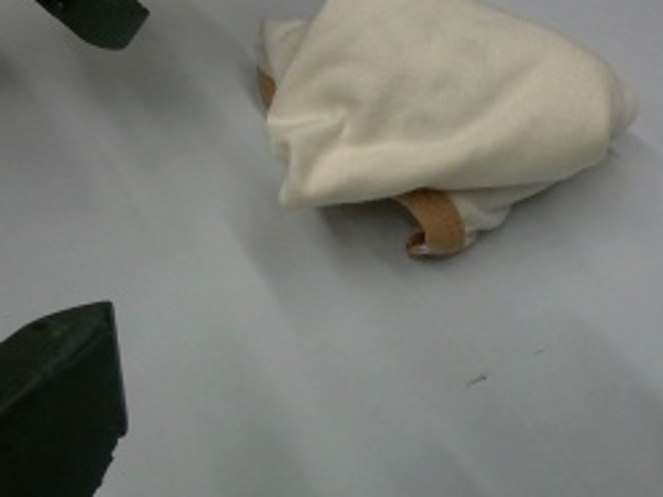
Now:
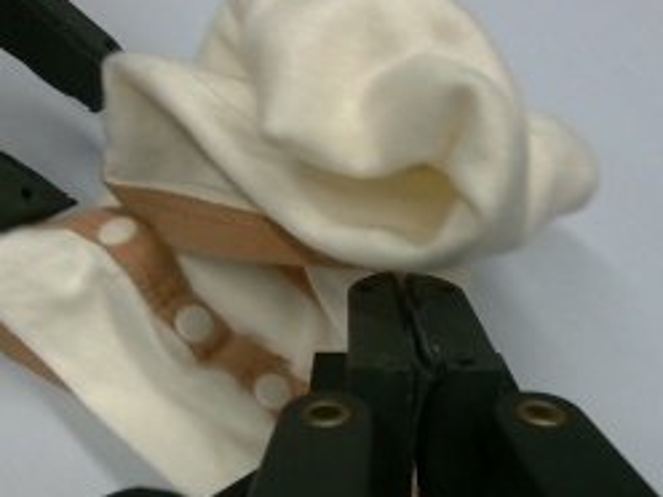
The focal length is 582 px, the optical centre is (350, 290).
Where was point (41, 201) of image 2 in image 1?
moved
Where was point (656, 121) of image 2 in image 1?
out of view
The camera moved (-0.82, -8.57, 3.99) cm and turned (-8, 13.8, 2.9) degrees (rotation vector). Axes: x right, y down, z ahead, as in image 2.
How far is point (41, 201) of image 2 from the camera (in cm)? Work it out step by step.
Match in image 1: it moved, so can't triangulate
Estimated depth ≈ 14.0 cm
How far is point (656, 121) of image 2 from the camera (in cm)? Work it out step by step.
Match in image 1: out of view, so can't triangulate
Estimated depth ≈ 21.5 cm
